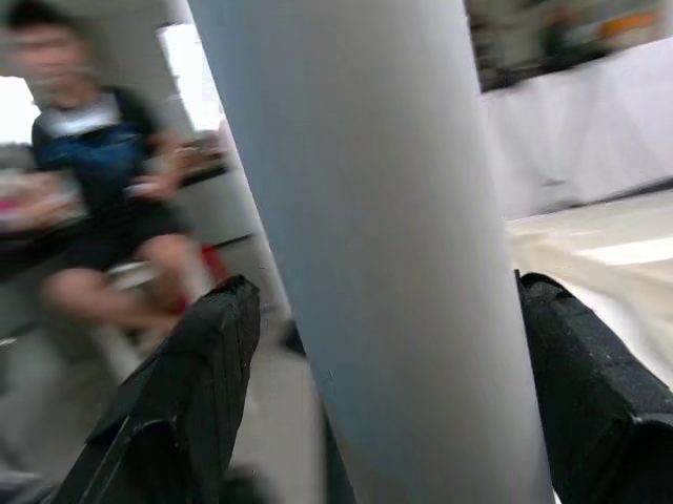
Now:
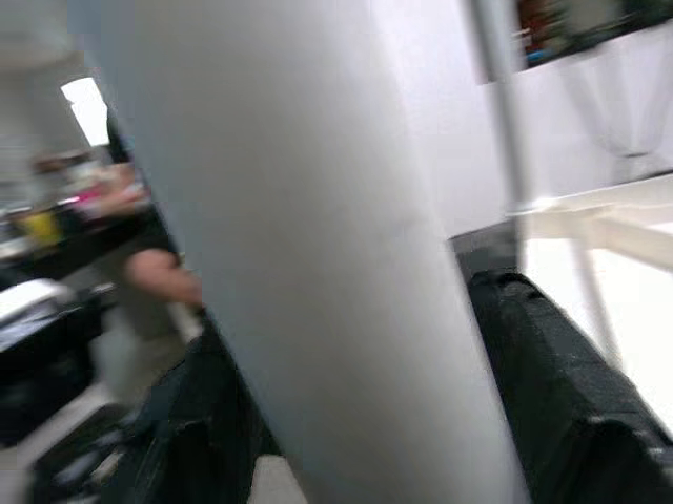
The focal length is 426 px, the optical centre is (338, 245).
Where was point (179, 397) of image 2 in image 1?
on the gripper
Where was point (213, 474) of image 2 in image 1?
on the gripper
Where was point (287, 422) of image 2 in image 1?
on the gripper
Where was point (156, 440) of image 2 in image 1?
on the gripper
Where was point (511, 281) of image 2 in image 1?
on the gripper
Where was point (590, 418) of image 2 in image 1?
on the gripper
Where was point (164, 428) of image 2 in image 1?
on the gripper
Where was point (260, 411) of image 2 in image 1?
on the gripper
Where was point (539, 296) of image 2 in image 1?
on the gripper
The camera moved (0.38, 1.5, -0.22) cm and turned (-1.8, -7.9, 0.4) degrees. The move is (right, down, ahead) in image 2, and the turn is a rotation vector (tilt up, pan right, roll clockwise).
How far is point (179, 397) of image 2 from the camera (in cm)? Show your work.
Same point in image 1: it moves with the camera, so can't triangulate
Depth ≈ 6.4 cm
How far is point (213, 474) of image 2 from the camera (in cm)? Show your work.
Same point in image 1: it moves with the camera, so can't triangulate
Depth ≈ 6.4 cm
